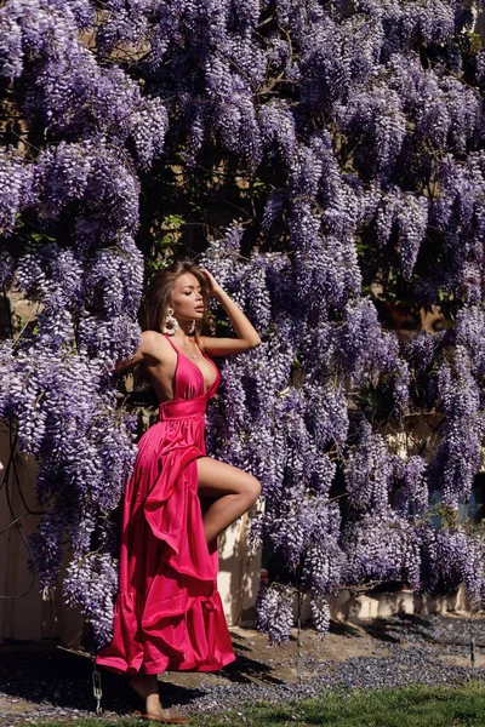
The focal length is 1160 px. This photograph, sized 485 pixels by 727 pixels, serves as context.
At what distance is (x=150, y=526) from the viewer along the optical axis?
5121 millimetres

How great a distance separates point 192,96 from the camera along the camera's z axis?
19.4ft

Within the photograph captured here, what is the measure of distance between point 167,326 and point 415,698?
2.12 m

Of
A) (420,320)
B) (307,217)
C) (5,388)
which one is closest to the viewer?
(5,388)

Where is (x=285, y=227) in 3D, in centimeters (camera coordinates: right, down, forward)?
(25, -78, 661)

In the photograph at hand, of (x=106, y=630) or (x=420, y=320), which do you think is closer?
(x=106, y=630)

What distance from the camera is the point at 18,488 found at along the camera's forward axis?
19.5 feet

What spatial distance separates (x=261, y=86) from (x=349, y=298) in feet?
4.17

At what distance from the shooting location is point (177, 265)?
219 inches

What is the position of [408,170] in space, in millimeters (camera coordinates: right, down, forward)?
(1034, -1209, 7227)

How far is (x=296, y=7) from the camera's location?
21.6 feet

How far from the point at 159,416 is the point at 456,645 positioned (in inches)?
113

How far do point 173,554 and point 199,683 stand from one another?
974 millimetres

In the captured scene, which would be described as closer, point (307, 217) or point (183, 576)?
point (183, 576)

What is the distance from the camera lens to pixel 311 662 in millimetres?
6410

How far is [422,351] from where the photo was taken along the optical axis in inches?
287

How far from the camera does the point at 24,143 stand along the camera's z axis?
5.54 m

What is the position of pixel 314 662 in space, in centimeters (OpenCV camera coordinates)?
(40, 166, 642)

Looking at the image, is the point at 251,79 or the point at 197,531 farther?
the point at 251,79

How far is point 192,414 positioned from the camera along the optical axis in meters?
5.37

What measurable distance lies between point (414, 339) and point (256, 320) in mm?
1654

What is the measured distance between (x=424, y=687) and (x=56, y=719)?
193 cm

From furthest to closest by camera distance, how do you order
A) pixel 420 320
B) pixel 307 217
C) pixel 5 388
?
pixel 420 320 > pixel 307 217 > pixel 5 388
